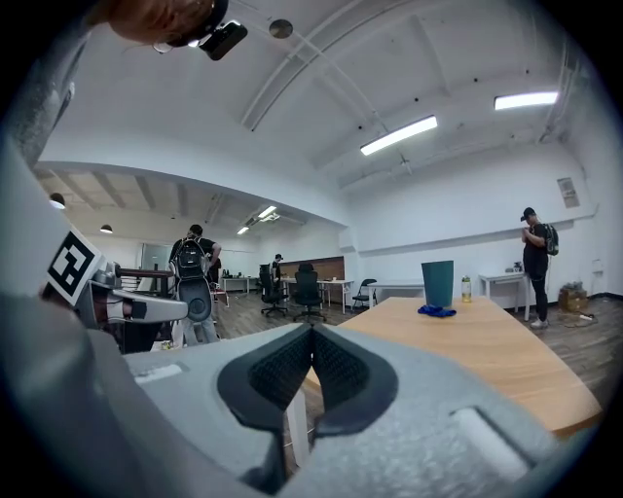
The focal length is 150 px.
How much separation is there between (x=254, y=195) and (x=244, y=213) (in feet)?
13.145

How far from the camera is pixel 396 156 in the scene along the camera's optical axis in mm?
2582

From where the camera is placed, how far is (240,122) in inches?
72.89

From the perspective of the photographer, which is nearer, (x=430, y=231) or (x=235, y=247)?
(x=430, y=231)

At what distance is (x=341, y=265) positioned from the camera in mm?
4177

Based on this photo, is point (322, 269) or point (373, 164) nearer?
point (373, 164)

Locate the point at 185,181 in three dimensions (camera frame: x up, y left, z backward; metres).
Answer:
(0.879, 1.659, -1.410)

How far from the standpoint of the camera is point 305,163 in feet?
9.396

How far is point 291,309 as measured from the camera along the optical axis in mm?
3695

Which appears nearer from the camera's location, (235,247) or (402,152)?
(402,152)

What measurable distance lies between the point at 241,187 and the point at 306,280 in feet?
7.284

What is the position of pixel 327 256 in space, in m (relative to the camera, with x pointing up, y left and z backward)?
(-0.207, -0.401, -4.520)

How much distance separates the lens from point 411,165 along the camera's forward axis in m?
2.567

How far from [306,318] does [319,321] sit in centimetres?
33.4

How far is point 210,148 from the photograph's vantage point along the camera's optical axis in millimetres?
1542

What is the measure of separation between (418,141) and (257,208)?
5.087m

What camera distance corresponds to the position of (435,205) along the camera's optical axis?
7.872ft
